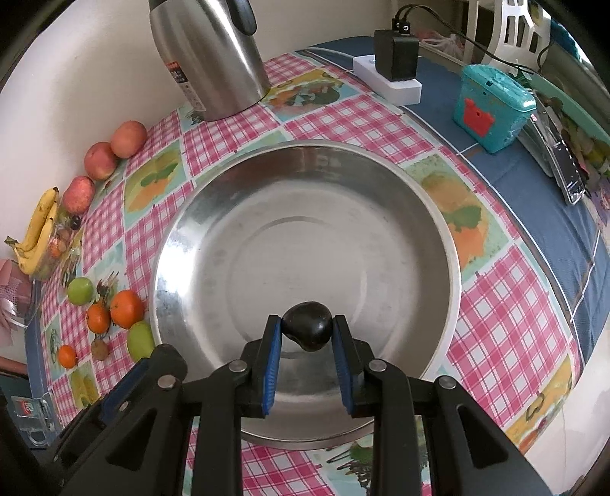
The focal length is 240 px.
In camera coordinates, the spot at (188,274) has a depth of 0.189m.
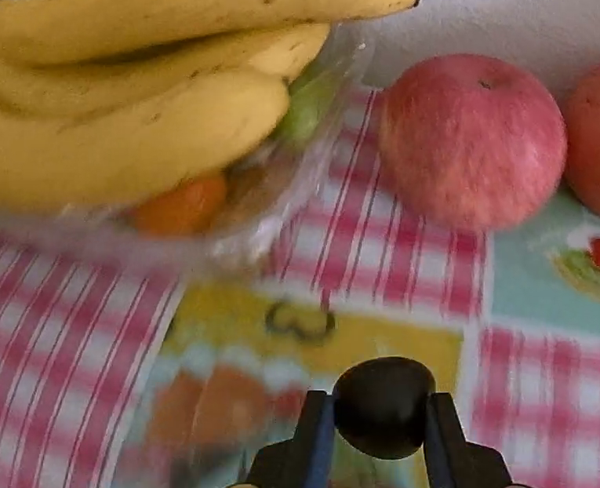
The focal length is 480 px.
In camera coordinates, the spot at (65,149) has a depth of 0.145m.
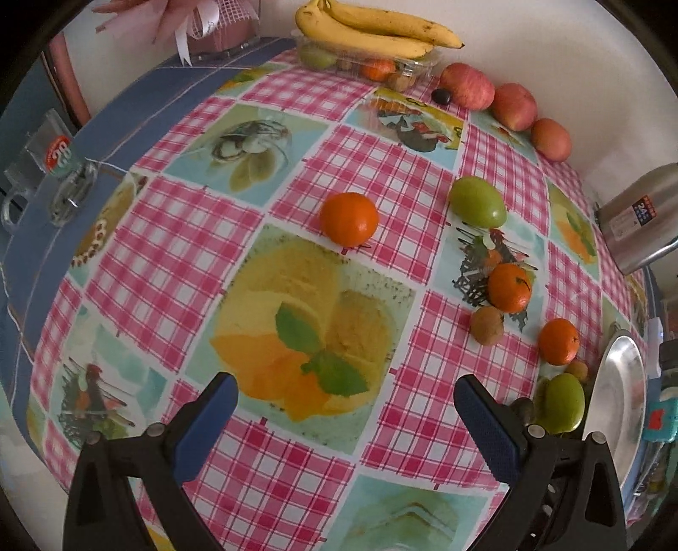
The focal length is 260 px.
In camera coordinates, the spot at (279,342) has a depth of 0.149m.
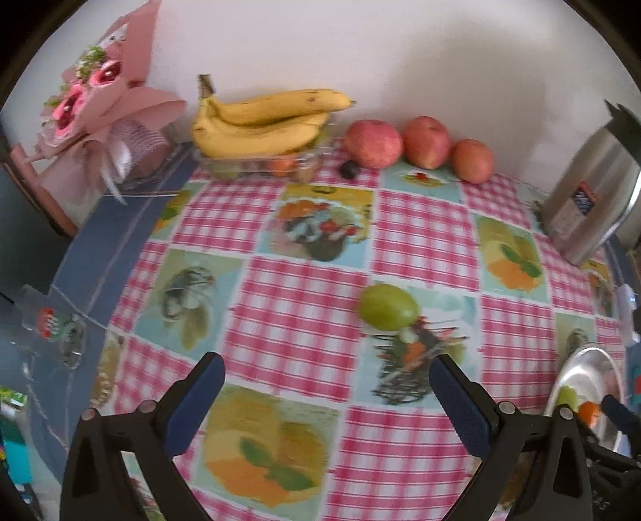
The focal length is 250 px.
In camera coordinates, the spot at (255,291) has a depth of 0.233m.
